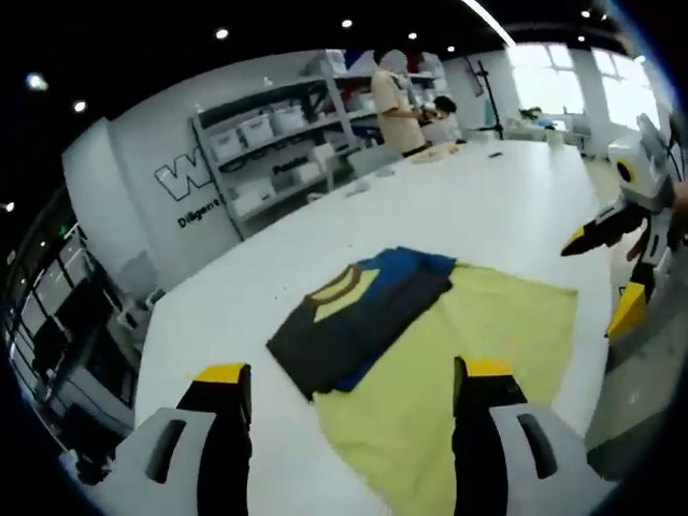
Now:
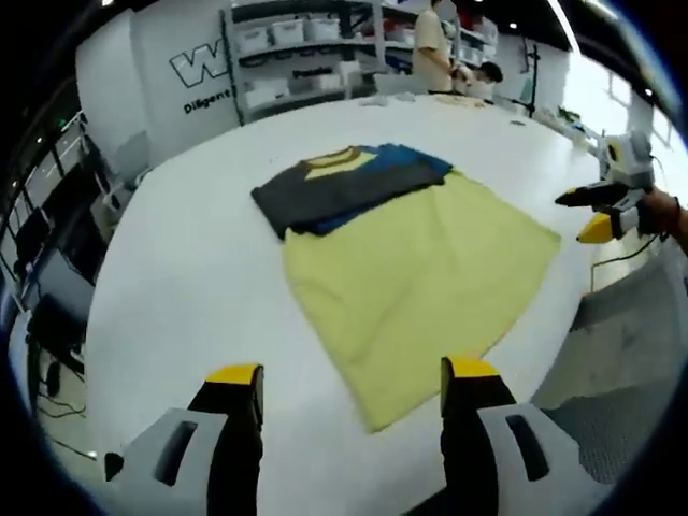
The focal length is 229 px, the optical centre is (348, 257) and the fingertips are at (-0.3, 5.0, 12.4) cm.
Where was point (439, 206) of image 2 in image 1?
[454, 318]
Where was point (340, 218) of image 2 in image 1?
[362, 367]
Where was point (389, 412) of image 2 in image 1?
out of view
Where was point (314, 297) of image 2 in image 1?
[361, 457]
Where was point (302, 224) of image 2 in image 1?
[327, 383]
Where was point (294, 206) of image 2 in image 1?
[314, 362]
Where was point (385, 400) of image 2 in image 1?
out of view
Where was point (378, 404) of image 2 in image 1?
out of view
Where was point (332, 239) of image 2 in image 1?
[360, 393]
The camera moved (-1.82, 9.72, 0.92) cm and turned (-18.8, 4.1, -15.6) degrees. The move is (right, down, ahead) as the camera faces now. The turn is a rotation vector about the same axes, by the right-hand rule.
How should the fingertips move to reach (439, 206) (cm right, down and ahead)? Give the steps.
Same point in image 1: (454, 318)
Lens distortion: too large to triangulate
Depth by eye ≈ 30.8 cm
Right of the camera ≈ 13.1 cm
Down from the camera ≈ -7.3 cm
Offset = (right, down, depth) - fingertips = (13.1, -7.3, 30.8) - (-0.3, 5.0, 12.4) = (13.4, -12.3, 18.4) cm
If I closed now, would that point be between the fingertips? no
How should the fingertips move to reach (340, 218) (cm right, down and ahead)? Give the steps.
Same point in image 1: (362, 367)
Lens distortion: too large to triangulate
Depth by eye ≈ 29.7 cm
Right of the camera = (x - centre x) × depth / focal length = (340 - 348) × 29.7 / 229 = -1.0 cm
Down from the camera = (y - centre y) × depth / focal length = (218 - 257) × 29.7 / 229 = -5.1 cm
Offset = (right, down, depth) - fingertips = (-1.0, -5.1, 29.7) - (-0.3, 5.0, 12.4) = (-0.7, -10.1, 17.3) cm
If I closed now, would that point be between the fingertips? no
